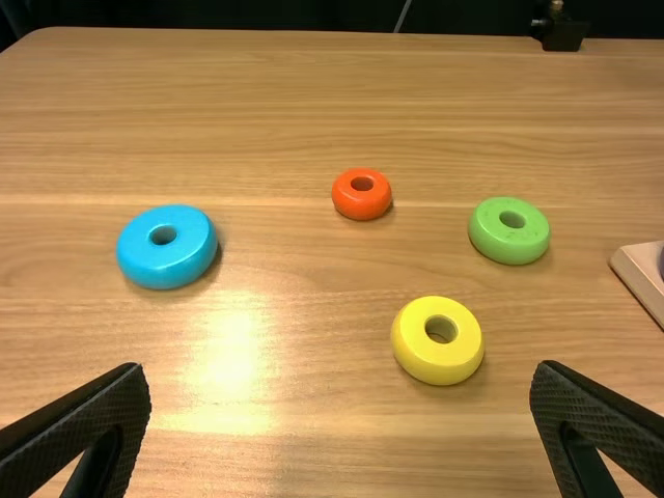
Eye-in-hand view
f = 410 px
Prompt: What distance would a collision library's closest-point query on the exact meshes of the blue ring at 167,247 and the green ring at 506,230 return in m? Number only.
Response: 0.165

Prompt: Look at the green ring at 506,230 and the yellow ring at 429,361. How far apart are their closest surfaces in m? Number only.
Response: 0.058

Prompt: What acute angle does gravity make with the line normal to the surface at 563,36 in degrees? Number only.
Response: 83

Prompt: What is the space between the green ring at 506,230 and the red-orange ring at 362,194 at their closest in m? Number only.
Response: 0.055

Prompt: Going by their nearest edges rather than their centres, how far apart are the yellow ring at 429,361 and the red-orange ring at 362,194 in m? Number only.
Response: 0.081

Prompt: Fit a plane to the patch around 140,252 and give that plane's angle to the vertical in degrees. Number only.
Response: 86

